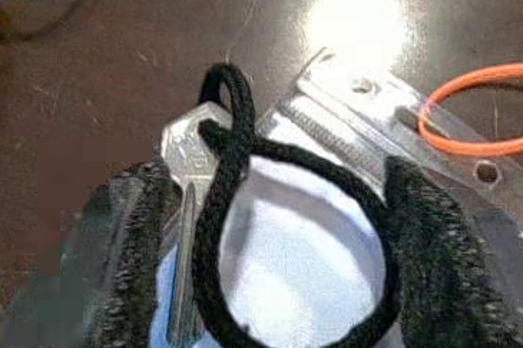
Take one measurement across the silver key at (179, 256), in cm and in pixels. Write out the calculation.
Real size ≈ 5.9 cm
Edges: (168, 341), (199, 106)
Apparent size = √((199 - 168)² + (341 - 106)²) = 237 px
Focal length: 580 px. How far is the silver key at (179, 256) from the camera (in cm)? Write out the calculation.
Distance = focal length · real size / apparent size = 580 · 5.9 / 237 = 14.4 cm
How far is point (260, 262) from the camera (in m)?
0.13
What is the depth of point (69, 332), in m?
0.07
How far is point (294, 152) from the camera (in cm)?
14.2
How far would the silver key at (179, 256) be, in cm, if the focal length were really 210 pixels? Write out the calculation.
Distance = focal length · real size / apparent size = 210 · 5.9 / 237 = 5.2 cm
